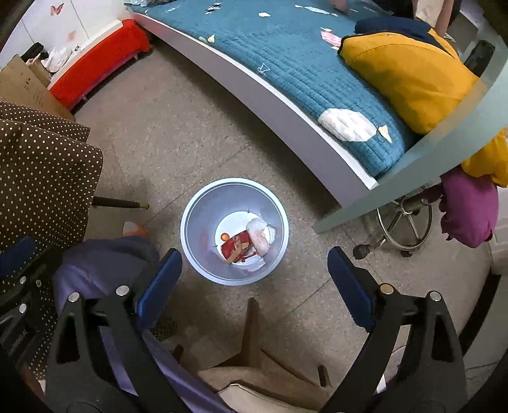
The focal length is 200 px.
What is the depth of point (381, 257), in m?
0.640
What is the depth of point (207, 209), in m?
0.533
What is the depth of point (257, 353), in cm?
30.9
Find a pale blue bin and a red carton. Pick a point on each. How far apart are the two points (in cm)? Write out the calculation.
Pale blue bin: at (203, 203), depth ≈ 49.2 cm
Red carton: at (237, 246), depth ≈ 62.2 cm
Gap across the image ≈ 16.2 cm
Depth gap = 62.2 - 49.2 = 13.0 cm
Straight-line distance = √(gap across the image² + depth gap²) = √(16.2² + 13.0²) = 20.8 cm
